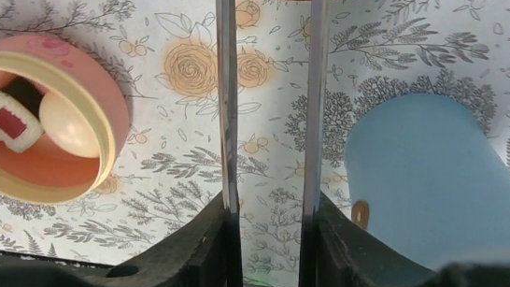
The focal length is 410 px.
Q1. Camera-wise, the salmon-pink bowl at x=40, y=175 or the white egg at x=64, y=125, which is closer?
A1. the white egg

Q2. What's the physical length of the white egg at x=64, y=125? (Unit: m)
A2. 0.050m

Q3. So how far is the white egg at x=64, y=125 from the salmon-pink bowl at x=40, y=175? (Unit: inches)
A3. 2.6in

